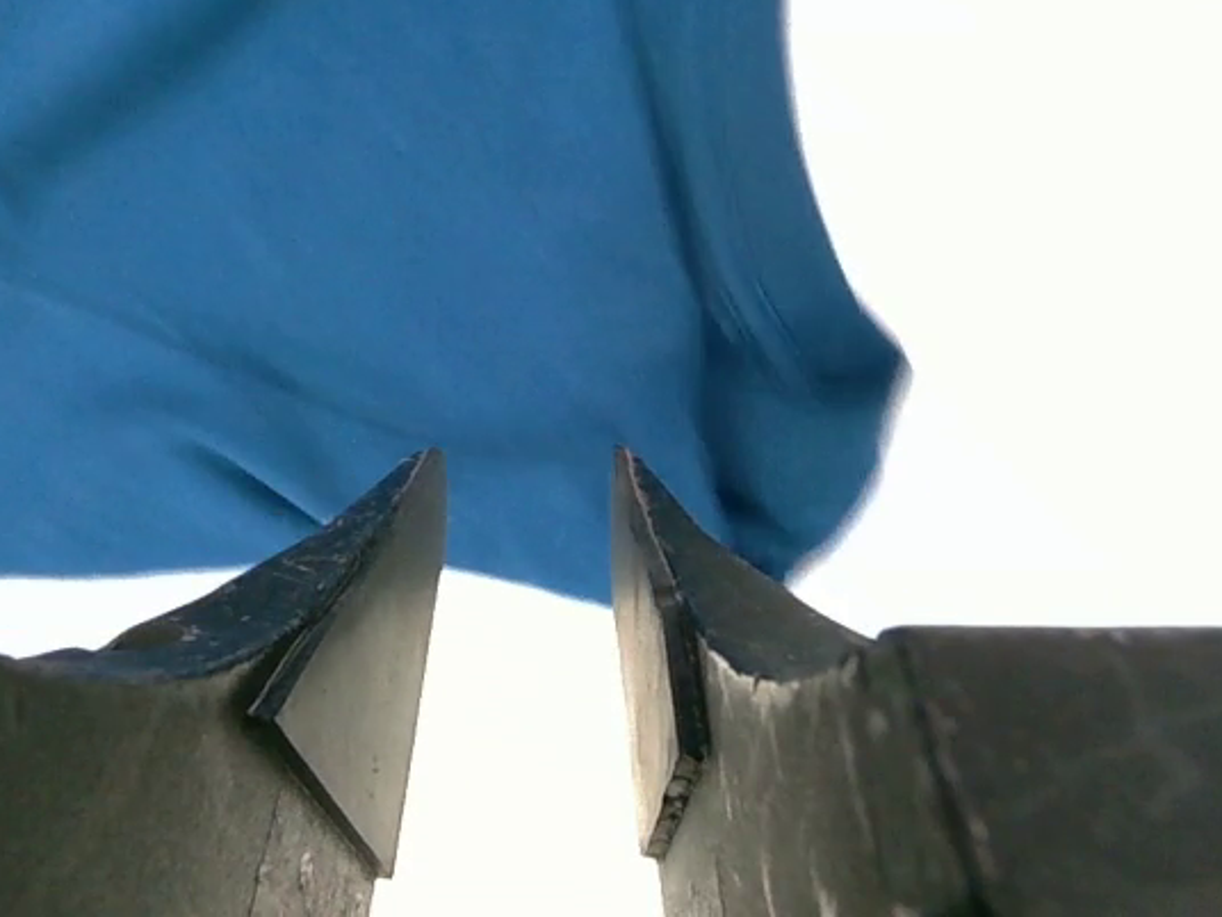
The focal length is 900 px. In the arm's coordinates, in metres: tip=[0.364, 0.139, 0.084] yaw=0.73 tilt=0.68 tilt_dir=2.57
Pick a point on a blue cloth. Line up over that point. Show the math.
Blue cloth: at (368, 131)
Where the gripper would land: (597, 383)
Error right in the picture ≈ -0.055 m
Error up in the picture ≈ 0.059 m
Picture right, in the arm's axes = (cos(yaw), sin(yaw)) = (cos(0.73), sin(0.73)) = (0.745, 0.667)
Picture up, in the arm's axes = (-sin(yaw), cos(yaw)) = (-0.667, 0.745)
Move = error right × picture right + error up × picture up = -0.055 × (0.745, 0.667) + 0.059 × (-0.667, 0.745) = (-0.080, 0.007) m
Goal = tip + move = (0.364, 0.139) + (-0.080, 0.007) = (0.284, 0.146) m
Length of the move = √((-0.080)² + 0.007²) = 0.080 m
Lined up already (within 0.02 m)? 0.080 ≥ 0.02, so no
